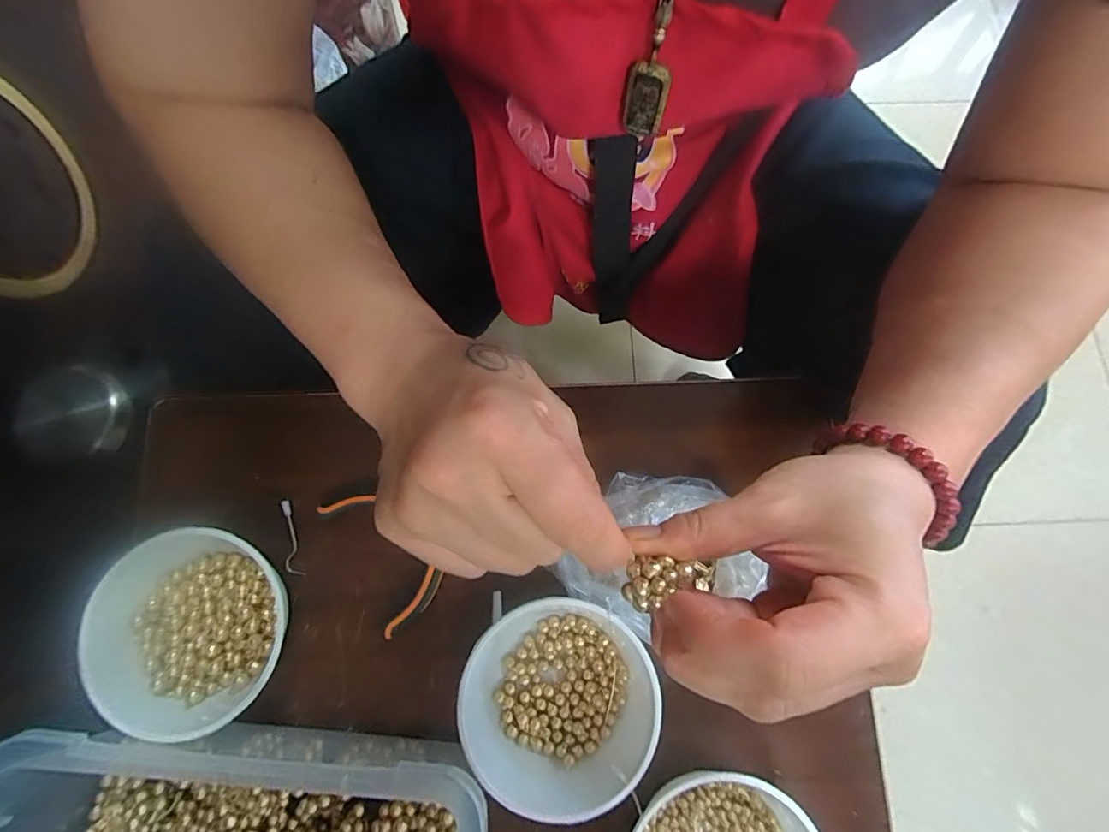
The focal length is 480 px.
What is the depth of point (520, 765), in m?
0.273
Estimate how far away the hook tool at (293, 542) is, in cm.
33.3
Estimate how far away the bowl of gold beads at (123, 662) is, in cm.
30.2
